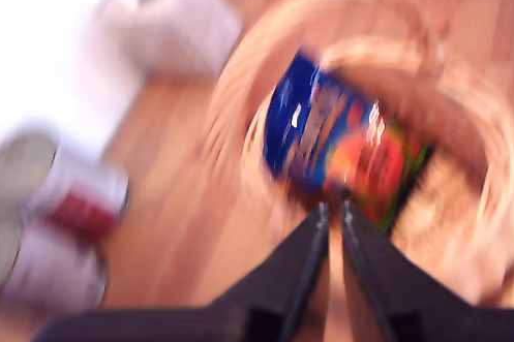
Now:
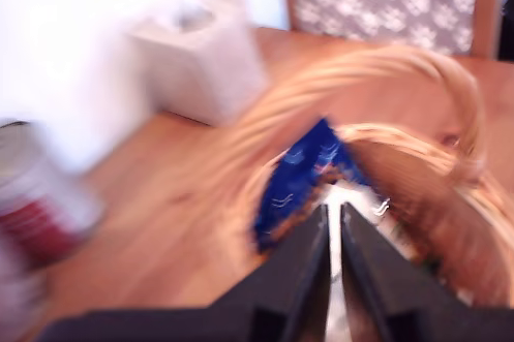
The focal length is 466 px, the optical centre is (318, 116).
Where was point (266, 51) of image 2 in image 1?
out of view
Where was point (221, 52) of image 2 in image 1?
[188, 8]
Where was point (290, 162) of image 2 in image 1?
[280, 97]
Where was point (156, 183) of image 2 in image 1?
[170, 146]
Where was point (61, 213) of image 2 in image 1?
[95, 195]
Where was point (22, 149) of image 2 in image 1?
[41, 151]
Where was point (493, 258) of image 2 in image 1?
[473, 132]
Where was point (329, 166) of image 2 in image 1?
[316, 93]
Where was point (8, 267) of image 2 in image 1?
[68, 252]
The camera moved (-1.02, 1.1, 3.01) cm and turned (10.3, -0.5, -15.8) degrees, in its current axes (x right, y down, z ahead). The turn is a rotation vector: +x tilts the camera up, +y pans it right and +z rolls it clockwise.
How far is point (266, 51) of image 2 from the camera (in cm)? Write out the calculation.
In image 1: out of view, so can't triangulate
Estimated depth ~ 69.0 cm
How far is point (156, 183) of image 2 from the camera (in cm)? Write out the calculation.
In image 1: (170, 146)
Lens distortion: small
With the camera's turn undone = (170, 146) rotated by (-10.3, 0.5, 15.8) degrees = (157, 188)
Shift in y = 188 - 183 = 5 px, too small to triangulate
Estimated depth ~ 51.5 cm
